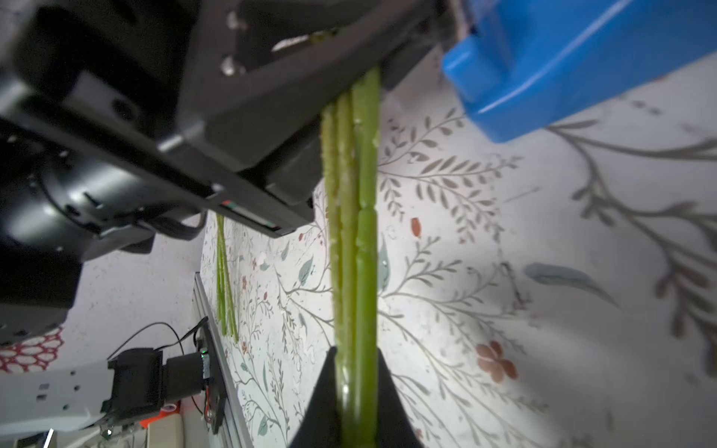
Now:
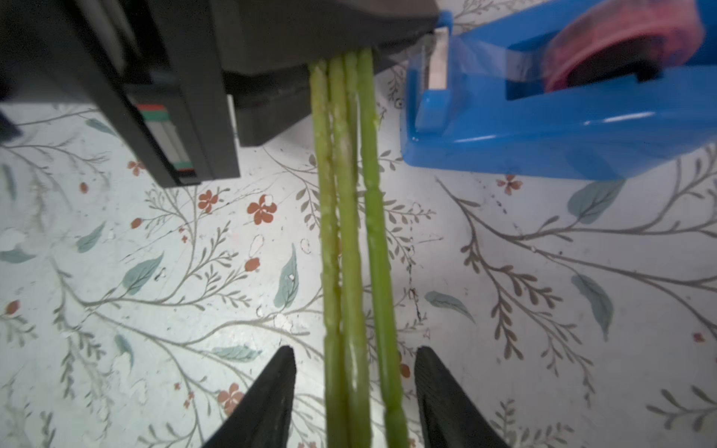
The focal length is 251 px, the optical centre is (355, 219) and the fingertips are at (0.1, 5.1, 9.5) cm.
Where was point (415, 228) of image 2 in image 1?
[497, 186]
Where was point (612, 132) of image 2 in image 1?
out of view
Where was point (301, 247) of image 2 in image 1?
[388, 234]
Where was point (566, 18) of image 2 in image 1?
out of view
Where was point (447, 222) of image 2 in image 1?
[543, 164]
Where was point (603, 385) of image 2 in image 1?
out of view
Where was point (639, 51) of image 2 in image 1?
out of view
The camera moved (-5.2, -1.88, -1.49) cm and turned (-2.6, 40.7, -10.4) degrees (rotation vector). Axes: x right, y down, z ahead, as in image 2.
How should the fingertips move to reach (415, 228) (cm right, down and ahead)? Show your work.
In image 1: (497, 186)
Lens distortion: small
Without the rotation = (497, 186) rotated by (2.6, -40.7, 10.4) degrees = (311, 186)
Shift in x = 311 - 415 = -104 px
Pixels from centre = 311 - 355 = -44 px
Depth = (focal length · move right - pixels from centre · move ahead) / shift = (251 · (-5.2) - (-44) · (-1.49)) / (-104) = (-1305.2 - 65.56) / (-104) = -1370.76 / (-104) = 13.2 cm
Right of the camera = (x - centre x) · depth / focal length = (415 - 355) · 13.2 / 251 = 3.2 cm
Down from the camera = (y - centre y) · depth / focal length = (228 - 219) · 13.2 / 251 = 0.5 cm
From the fingertips = (right, down, depth) - fingertips = (3.2, 0.5, 13.2) - (0.1, 5.1, 9.5) = (3.1, -4.6, 3.7) cm
If I closed now, would that point be between the fingertips? no
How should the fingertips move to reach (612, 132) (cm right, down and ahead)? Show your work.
In image 1: out of view, so can't triangulate
Depth ≈ 8.6 cm
Right of the camera ≈ 8.9 cm
Down from the camera ≈ -2.8 cm
From the fingertips = (right, down, depth) - fingertips = (8.9, -2.8, 8.6) - (0.1, 5.1, 9.5) = (8.8, -7.9, -0.9) cm
If I closed now, would that point be between the fingertips? no
